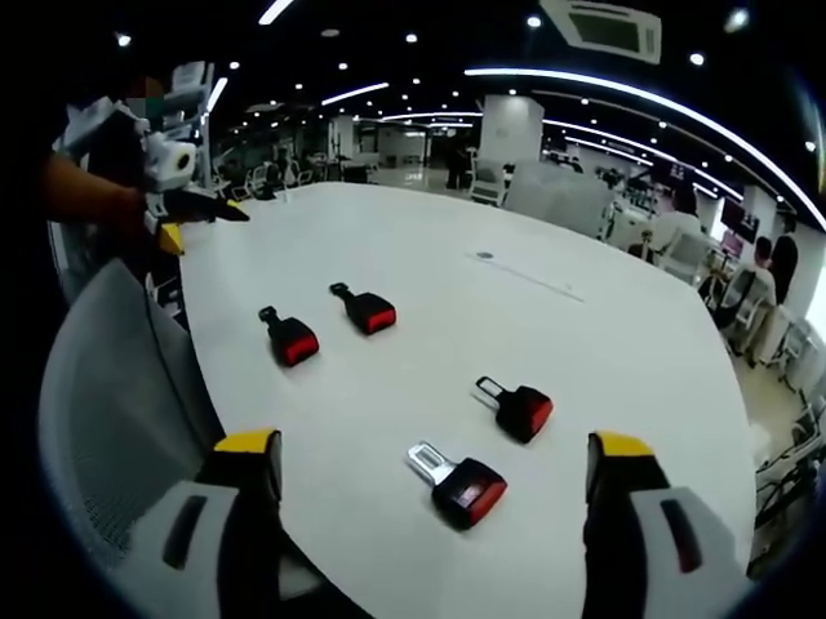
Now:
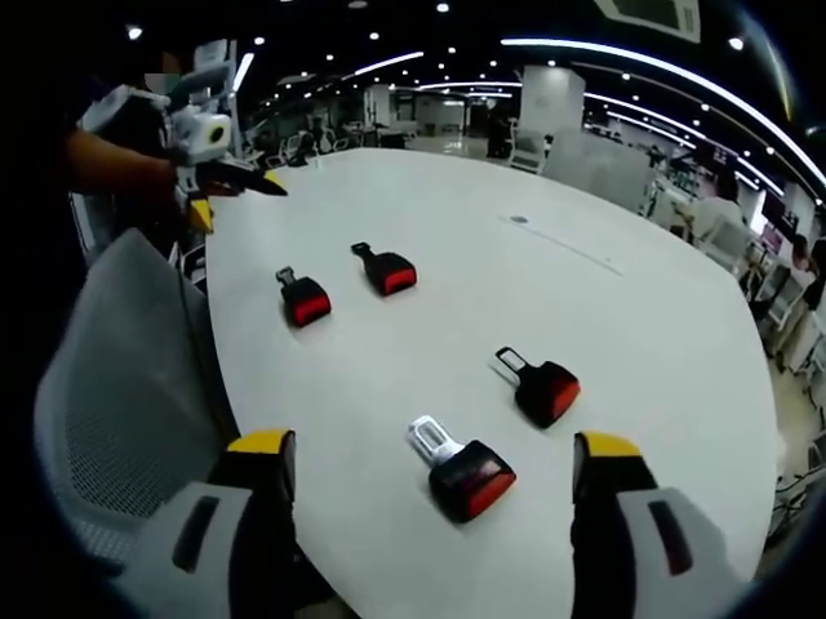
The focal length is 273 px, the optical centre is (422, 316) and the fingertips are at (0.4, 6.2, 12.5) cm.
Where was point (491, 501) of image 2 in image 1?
[487, 508]
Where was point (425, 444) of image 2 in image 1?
[423, 466]
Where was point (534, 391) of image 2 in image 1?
[513, 412]
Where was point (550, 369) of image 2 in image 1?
[524, 392]
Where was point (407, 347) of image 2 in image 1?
[394, 382]
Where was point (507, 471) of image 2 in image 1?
[500, 481]
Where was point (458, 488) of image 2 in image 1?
[460, 500]
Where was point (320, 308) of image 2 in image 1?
[308, 348]
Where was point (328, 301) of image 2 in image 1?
[316, 341]
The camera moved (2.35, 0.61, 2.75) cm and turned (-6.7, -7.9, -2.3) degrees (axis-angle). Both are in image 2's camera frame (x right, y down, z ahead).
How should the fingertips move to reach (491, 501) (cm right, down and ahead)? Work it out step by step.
Same point in image 1: (487, 508)
Lens distortion: too large to triangulate
Depth ≈ 15.0 cm
Right of the camera ≈ 4.7 cm
Down from the camera ≈ 12.5 cm
Offset = (right, down, depth) − fingertips = (4.7, 12.5, 15.0) − (0.4, 6.2, 12.5) = (4.3, 6.3, 2.5) cm
Would closing now pinch that exact spot? no
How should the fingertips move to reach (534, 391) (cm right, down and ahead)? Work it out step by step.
Same point in image 1: (513, 412)
Lens distortion: too large to triangulate
Depth ≈ 21.0 cm
Right of the camera ≈ 9.5 cm
Down from the camera ≈ 6.3 cm
Offset = (right, down, depth) − fingertips = (9.5, 6.3, 21.0) − (0.4, 6.2, 12.5) = (9.1, 0.1, 8.5) cm
Would closing now pinch that exact spot? no
